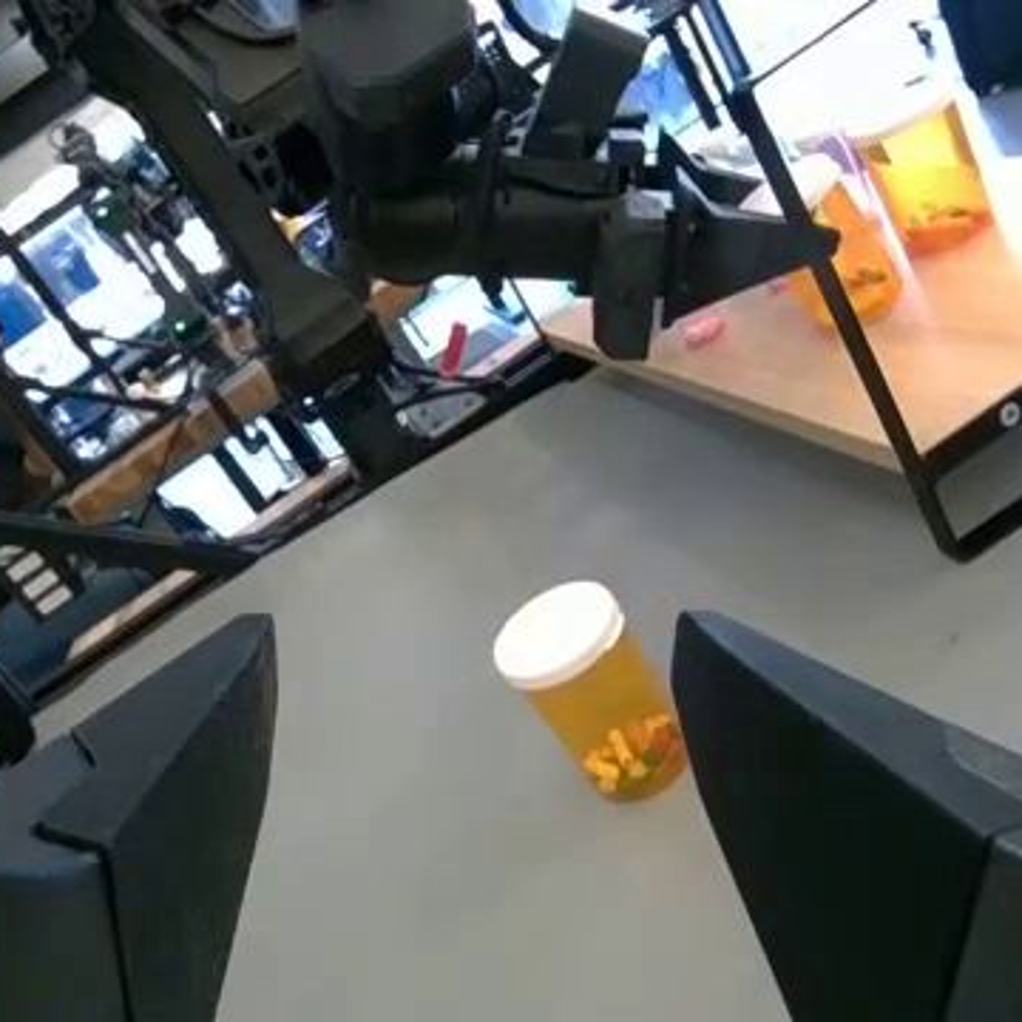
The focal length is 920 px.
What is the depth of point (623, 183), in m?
0.396
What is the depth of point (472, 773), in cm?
39.4
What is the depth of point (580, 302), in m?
0.724
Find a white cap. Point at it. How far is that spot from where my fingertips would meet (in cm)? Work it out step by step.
Where the fingertips would meet: at (497, 660), depth ≈ 10.9 cm
White cap: at (563, 628), depth ≈ 31.2 cm
Forward = object depth - fingertip depth = 31.2 - 10.9 = 20.3 cm
Right of the fingertips ≈ 4.2 cm
Down from the fingertips ≈ 2.4 cm
Straight-line distance = √(forward² + right² + down²) = √(20.3² + 4.2² + 2.4²) = 20.9 cm
